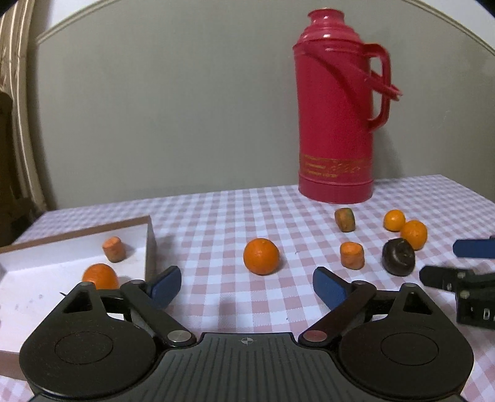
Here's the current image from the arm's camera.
The breadth of the lone orange at x=260, y=256 is about 39 mm.
Between the lone orange at x=260, y=256 and the tall red thermos at x=337, y=108, the lens is nearest to the lone orange.
